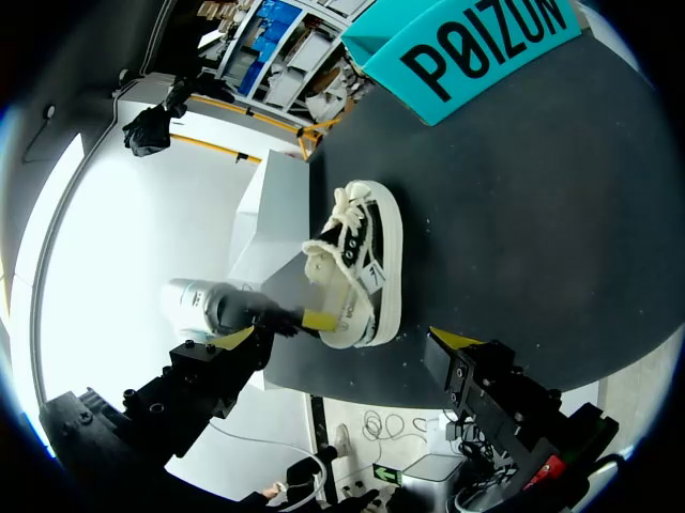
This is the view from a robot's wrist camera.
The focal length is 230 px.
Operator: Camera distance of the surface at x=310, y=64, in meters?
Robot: 1.524 meters.
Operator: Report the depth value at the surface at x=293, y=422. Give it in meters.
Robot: 1.408 meters.
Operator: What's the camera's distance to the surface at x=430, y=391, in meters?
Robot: 0.232 meters.
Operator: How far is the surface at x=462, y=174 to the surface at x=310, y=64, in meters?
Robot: 2.110 meters.
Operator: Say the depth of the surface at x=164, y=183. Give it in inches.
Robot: 54.2 inches.
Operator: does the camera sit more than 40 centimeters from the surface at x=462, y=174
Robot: No.
